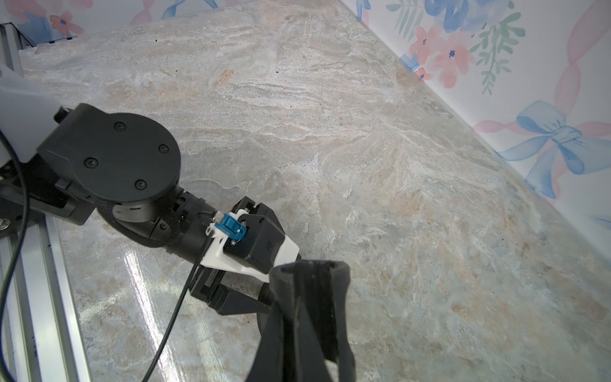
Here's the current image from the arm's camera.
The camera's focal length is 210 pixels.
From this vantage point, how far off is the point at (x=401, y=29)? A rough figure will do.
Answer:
Approximately 52cm
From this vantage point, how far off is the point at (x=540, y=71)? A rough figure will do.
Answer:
Approximately 37cm
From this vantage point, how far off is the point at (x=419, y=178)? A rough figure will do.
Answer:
Approximately 39cm
